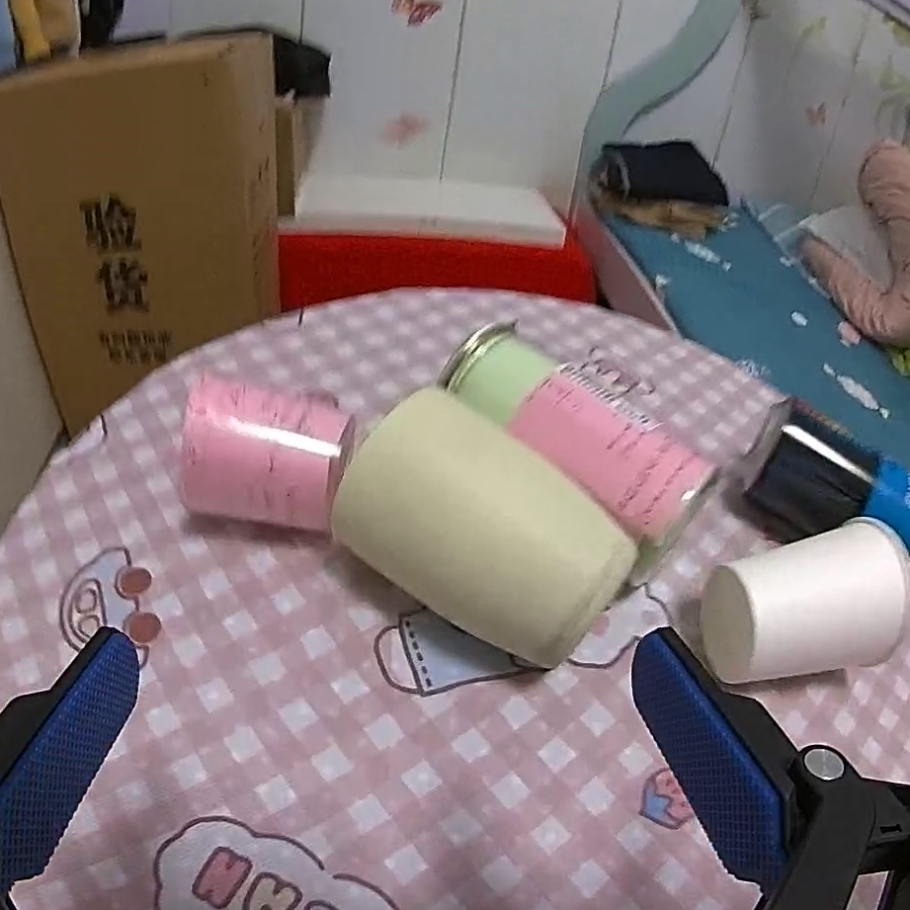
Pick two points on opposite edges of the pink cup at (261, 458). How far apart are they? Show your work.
Real span ≈ 5.8 cm
Endpoints: (250, 523), (273, 390)
Span in the image = √((273 - 250)² + (523 - 390)²) = 135 px
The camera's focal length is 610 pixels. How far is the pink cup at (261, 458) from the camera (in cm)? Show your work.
Depth = focal length × real span / span in the image = 610 × 5.8 / 135 = 26.2 cm
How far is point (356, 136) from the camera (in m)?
1.438
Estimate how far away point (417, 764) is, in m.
0.209
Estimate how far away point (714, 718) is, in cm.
7.8
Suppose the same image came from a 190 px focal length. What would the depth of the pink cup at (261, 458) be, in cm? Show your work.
Depth = focal length × real span / span in the image = 190 × 5.8 / 135 = 8.2 cm
